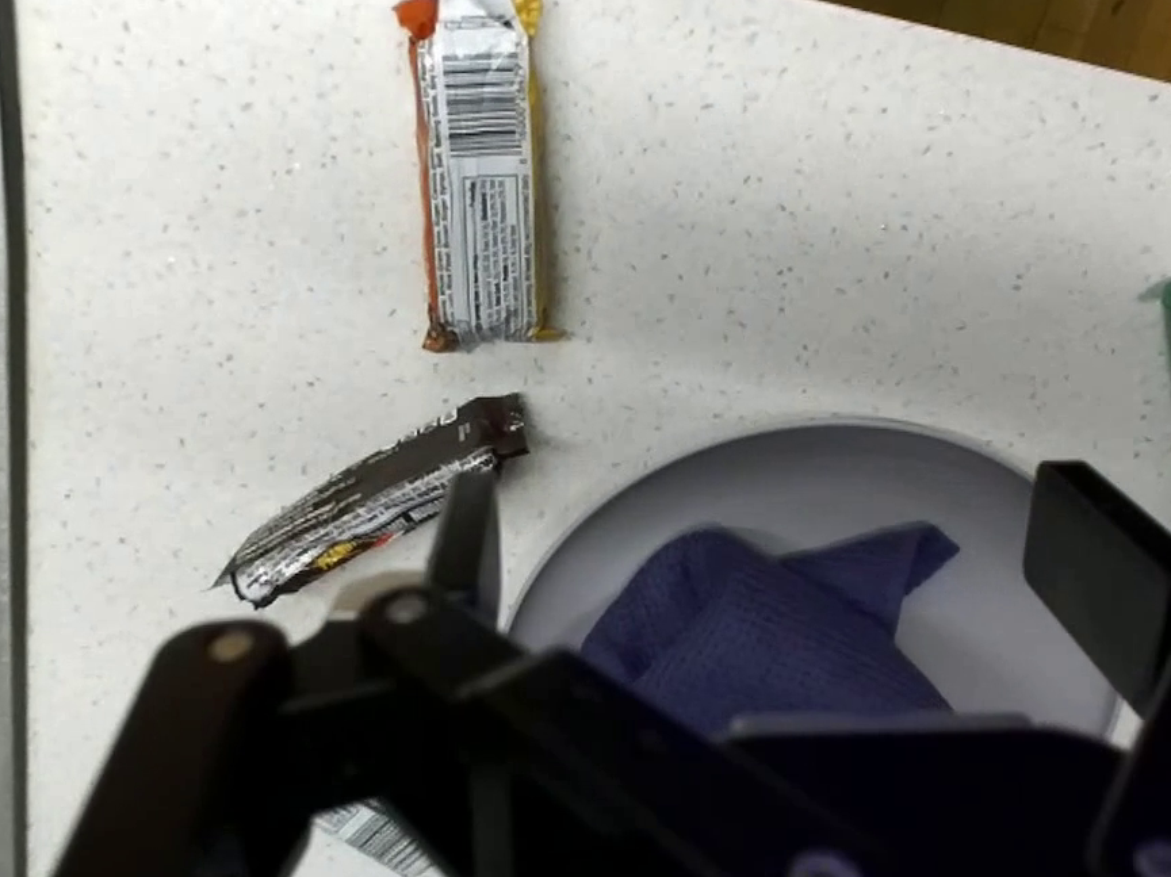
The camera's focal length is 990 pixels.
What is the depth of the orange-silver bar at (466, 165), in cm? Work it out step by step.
Real span ~ 4.0 cm
Edges: (420, 169), (541, 159)
Span in pixels = sqrt((541 - 420)**2 + (169 - 159)**2) = 121 px
Distance = focal length * real span / span in pixels = 990 * 4.0 / 121 = 32.7 cm
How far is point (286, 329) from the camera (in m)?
0.37
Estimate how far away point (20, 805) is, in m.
0.46
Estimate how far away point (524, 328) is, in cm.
34.4
